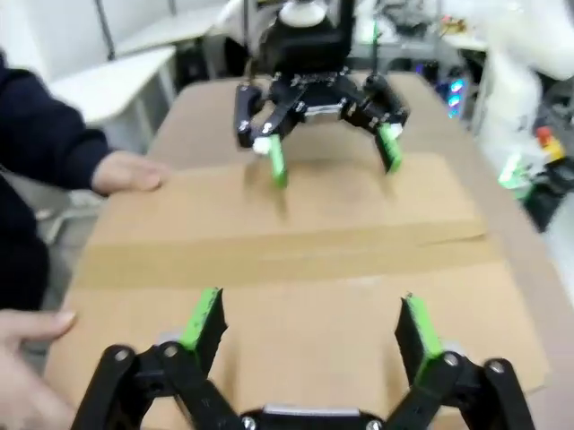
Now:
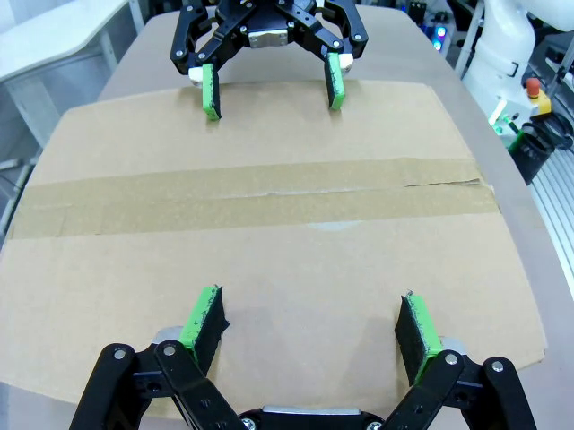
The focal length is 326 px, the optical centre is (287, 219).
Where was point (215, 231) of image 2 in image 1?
[260, 287]
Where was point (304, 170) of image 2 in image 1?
[334, 235]
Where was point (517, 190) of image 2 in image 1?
[529, 239]
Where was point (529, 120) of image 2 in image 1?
[542, 168]
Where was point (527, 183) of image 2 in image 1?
[541, 230]
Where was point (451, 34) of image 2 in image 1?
[467, 87]
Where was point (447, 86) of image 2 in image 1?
[460, 150]
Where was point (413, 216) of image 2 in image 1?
[428, 270]
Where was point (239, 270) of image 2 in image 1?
[281, 319]
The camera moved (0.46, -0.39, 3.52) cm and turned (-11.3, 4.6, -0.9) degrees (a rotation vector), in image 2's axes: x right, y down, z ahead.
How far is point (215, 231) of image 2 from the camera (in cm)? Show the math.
In image 1: (260, 287)
Lens distortion: small
Corrected for the turn = (260, 287) rotated by (11.3, -4.6, 0.9) degrees = (234, 221)
Parallax in x = 234 − 215 = 19 px
Pixels from centre = 234 − 287 = -53 px
Depth = (focal length × move right − pixels from centre × move ahead) ÷ parallax = (326 × 0.46 − (-53) × 3.52) ÷ 19 = (149.96 − (-186.56)) ÷ 19 = 336.52 ÷ 19 = 17.7 cm
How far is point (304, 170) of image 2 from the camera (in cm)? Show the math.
In image 1: (334, 235)
Lens distortion: small
Corrected for the turn = (334, 235) rotated by (11.3, -4.6, 0.9) degrees = (308, 171)
Parallax in x = 308 − 304 = 4 px, too small to triangulate
Depth ≈ 20.3 cm
